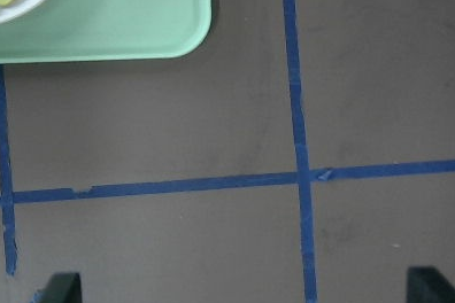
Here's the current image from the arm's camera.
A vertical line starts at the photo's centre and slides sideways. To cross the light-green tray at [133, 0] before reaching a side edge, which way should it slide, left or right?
left
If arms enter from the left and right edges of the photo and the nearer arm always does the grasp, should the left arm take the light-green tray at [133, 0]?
yes
